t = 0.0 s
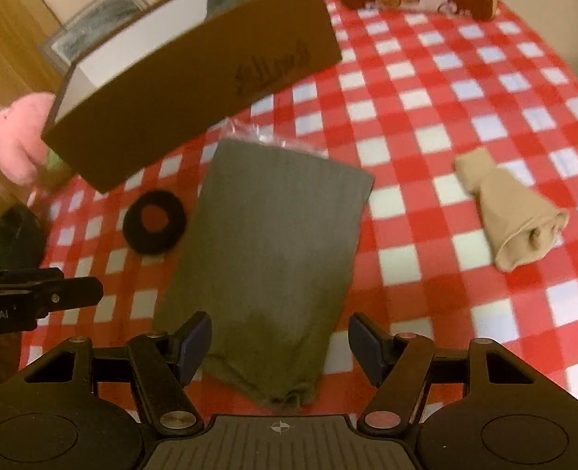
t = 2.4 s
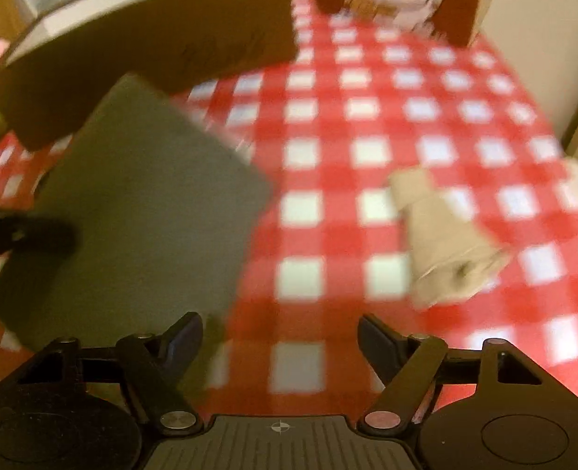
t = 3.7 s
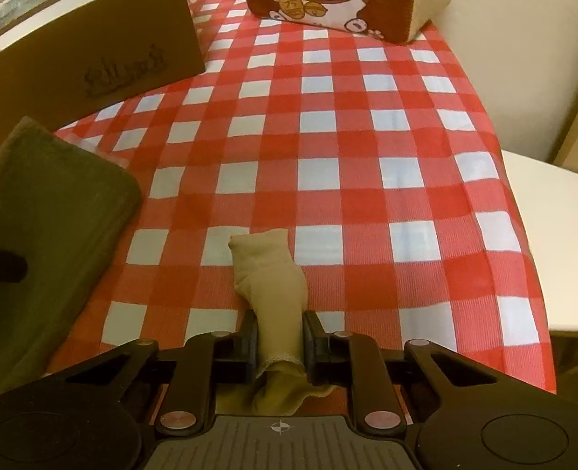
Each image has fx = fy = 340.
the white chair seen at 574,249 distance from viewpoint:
51.0 cm
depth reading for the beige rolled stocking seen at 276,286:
14.0 cm
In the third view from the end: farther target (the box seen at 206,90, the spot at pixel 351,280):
The box seen at 206,90
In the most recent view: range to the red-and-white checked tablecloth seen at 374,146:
23.9 cm
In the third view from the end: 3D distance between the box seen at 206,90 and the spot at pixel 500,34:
36.0 cm
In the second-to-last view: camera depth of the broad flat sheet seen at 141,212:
18.3 cm
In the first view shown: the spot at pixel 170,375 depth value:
7.3 cm
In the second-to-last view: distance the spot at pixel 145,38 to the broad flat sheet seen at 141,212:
21.1 cm
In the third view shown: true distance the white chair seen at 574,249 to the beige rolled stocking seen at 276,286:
67.4 cm
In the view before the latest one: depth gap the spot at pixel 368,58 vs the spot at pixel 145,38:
6.9 cm
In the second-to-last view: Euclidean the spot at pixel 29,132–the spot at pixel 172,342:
36.4 cm
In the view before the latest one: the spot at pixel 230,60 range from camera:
33.4 cm
